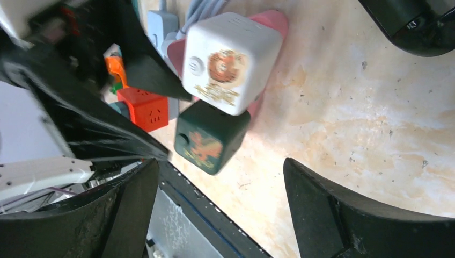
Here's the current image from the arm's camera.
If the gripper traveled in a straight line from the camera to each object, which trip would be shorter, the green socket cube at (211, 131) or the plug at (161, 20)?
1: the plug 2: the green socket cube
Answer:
2
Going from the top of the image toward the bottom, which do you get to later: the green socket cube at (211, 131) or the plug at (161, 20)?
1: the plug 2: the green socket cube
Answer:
2
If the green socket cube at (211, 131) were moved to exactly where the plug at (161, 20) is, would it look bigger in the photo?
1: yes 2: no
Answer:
2
